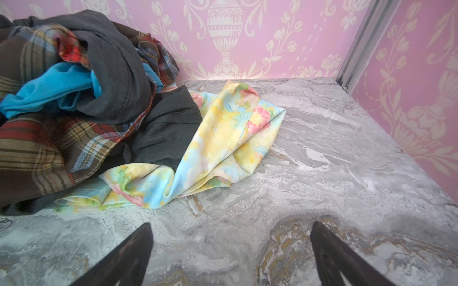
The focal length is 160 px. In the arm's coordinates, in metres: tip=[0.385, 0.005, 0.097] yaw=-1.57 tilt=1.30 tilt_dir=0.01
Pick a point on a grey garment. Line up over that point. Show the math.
Grey garment: at (123, 101)
Spot straight below the gripper: (229, 267)
Error right in the picture ≈ -0.118 m
Error up in the picture ≈ 0.125 m
Picture right, in the arm's axes = (cos(yaw), sin(yaw)) = (cos(-1.57), sin(-1.57)) = (0.001, -1.000)
Picture up, in the arm's axes = (-sin(yaw), cos(yaw)) = (1.000, 0.001)
Move = error right × picture right + error up × picture up = -0.118 × (0.001, -1.000) + 0.125 × (1.000, 0.001) = (0.125, 0.118) m
Goal = tip + move = (0.385, 0.005) + (0.125, 0.118) = (0.510, 0.123) m
Length of the move = √(0.125² + 0.118²) = 0.172 m
Lined up to begin with (within 0.02 m)? 0.172 ≥ 0.02, so no
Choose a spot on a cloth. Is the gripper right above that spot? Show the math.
Cloth: at (231, 143)
Spot straight below the gripper: (229, 267)
Error right in the picture ≈ 0.003 m
Error up in the picture ≈ 0.117 m
Picture right, in the arm's axes = (cos(yaw), sin(yaw)) = (cos(-1.57), sin(-1.57)) = (0.001, -1.000)
Picture up, in the arm's axes = (-sin(yaw), cos(yaw)) = (1.000, 0.001)
Move = error right × picture right + error up × picture up = 0.003 × (0.001, -1.000) + 0.117 × (1.000, 0.001) = (0.117, -0.003) m
Goal = tip + move = (0.385, 0.005) + (0.117, -0.003) = (0.502, 0.002) m
Length of the move = √(0.117² + (-0.003)²) = 0.117 m
Lined up (within 0.02 m)? 0.117 ≥ 0.02, so no
